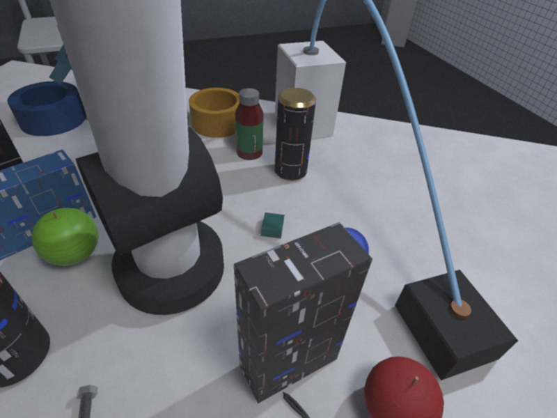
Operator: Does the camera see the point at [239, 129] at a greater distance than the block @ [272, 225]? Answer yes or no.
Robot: Yes.
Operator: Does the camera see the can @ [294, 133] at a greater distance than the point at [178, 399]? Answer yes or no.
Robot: Yes.
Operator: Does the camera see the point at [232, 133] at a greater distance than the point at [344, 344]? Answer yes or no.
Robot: Yes.
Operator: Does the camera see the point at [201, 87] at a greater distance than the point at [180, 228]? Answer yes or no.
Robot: Yes.
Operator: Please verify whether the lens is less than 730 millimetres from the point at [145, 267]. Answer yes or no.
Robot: Yes.
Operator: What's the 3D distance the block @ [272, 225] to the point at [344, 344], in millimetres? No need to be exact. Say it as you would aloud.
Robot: One hundred seventy-six millimetres.
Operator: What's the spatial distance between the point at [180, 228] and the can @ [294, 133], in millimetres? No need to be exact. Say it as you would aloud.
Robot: Two hundred thirty-one millimetres.
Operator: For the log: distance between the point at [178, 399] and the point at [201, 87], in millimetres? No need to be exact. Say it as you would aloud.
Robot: Two thousand three hundred fifty millimetres.
